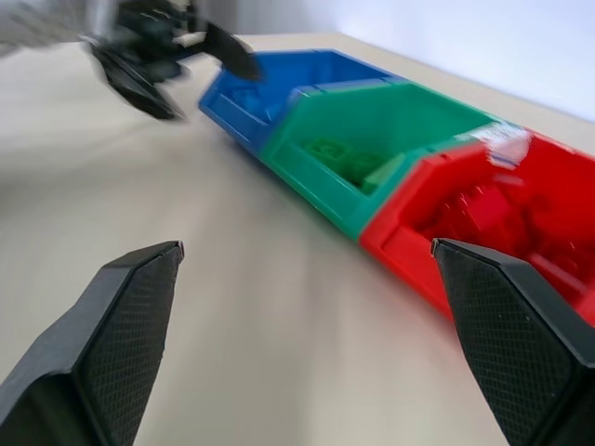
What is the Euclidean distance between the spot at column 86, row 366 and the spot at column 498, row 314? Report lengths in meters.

0.074 m

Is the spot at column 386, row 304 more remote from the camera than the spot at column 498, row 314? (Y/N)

Y

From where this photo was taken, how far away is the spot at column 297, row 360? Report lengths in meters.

0.192 m

